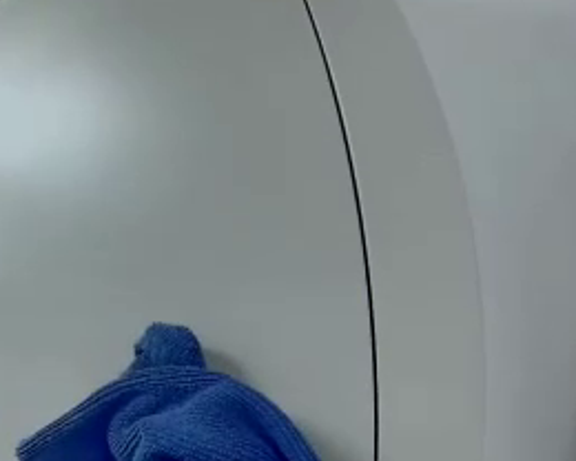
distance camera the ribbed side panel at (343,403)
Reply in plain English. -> I don't see the ribbed side panel anywhere in the frame.
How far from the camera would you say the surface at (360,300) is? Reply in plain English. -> The distance from the camera to the surface at (360,300) is 9.7 centimetres.
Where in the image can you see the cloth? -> (173,419)
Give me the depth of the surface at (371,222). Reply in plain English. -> By my estimate, the surface at (371,222) is 10.2 centimetres from the camera.
